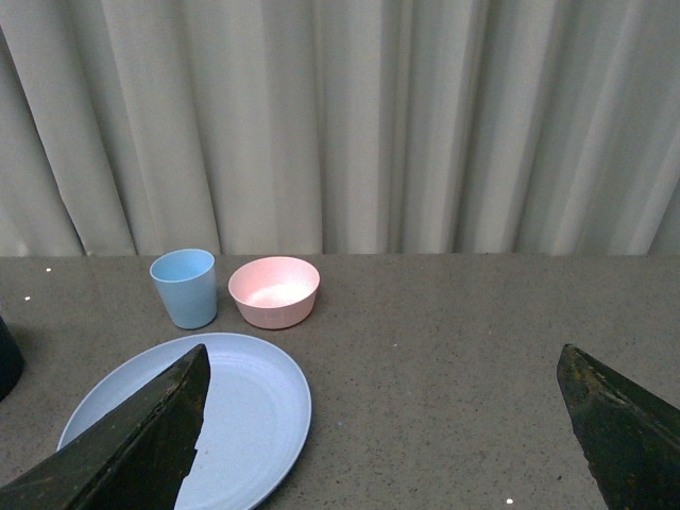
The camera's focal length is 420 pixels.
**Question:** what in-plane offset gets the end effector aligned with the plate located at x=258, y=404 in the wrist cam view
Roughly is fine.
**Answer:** Left 9 cm, down 27 cm

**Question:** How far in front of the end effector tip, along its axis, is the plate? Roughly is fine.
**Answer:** About 22 cm

